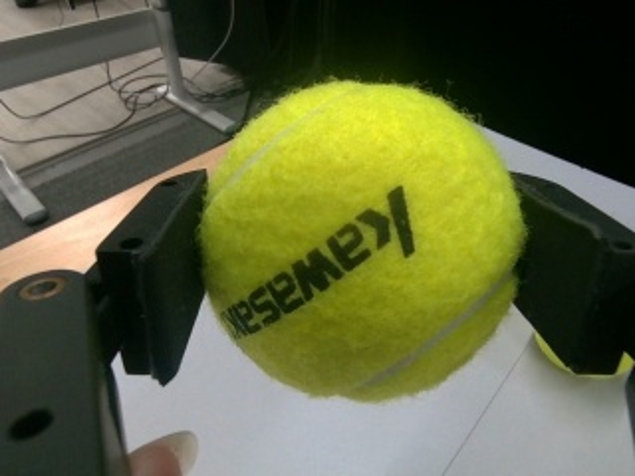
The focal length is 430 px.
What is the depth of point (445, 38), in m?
1.280
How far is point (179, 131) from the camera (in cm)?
179.7
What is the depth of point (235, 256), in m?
0.089
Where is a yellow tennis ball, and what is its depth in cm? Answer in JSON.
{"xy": [362, 229], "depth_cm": 8.0}
